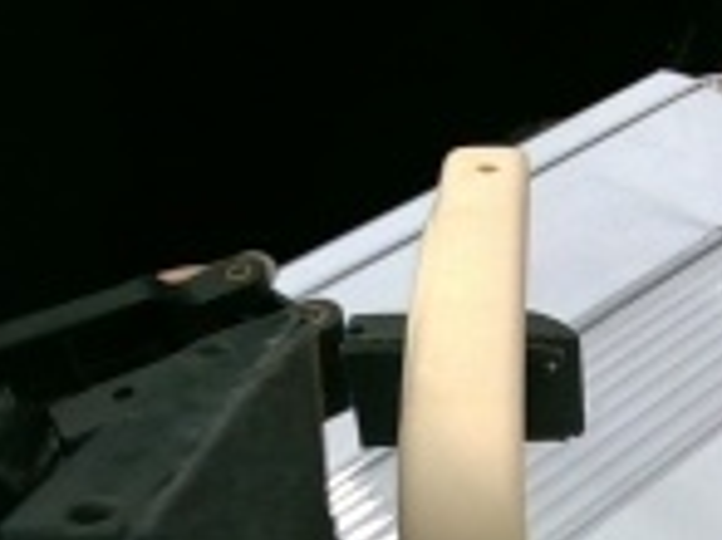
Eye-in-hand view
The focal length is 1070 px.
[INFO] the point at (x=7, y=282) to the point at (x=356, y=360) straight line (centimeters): 121.1
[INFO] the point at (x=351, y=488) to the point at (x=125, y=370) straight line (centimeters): 12.3
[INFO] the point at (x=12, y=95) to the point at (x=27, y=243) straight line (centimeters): 16.8
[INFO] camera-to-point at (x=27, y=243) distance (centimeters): 132.6
